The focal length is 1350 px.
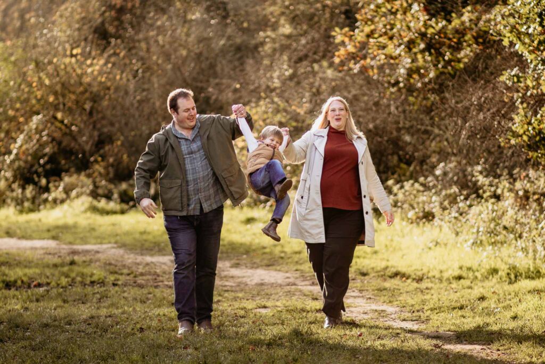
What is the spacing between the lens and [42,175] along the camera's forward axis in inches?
1674

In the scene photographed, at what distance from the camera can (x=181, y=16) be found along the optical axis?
45.5 meters

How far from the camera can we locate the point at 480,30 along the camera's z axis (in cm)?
2109

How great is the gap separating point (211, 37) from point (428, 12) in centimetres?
2247

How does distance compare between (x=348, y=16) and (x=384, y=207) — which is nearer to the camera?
(x=384, y=207)

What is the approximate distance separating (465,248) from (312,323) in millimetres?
6959

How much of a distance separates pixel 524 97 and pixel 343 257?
18.9 feet

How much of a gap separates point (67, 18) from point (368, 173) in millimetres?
34739

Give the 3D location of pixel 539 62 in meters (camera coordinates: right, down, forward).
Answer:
(2.93, -1.32, 14.82)

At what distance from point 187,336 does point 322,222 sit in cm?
172

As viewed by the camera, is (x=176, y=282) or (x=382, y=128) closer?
(x=176, y=282)

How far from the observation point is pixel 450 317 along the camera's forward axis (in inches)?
525

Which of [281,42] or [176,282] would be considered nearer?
[176,282]

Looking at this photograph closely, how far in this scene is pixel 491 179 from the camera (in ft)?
72.1

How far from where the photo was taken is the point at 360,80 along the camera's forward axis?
2887cm

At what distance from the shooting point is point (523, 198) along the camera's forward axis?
64.1 ft

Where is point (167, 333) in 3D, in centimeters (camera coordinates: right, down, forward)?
(-93, 134, 1198)

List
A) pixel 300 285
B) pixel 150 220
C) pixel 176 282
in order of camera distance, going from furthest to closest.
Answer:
pixel 150 220
pixel 300 285
pixel 176 282

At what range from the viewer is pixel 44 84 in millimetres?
40500

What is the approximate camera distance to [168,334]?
11766 mm

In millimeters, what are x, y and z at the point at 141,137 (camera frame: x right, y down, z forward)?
(-3987, -1348, 41156)

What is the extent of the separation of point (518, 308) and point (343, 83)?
1643 cm

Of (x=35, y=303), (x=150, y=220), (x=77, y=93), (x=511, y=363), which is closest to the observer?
(x=511, y=363)
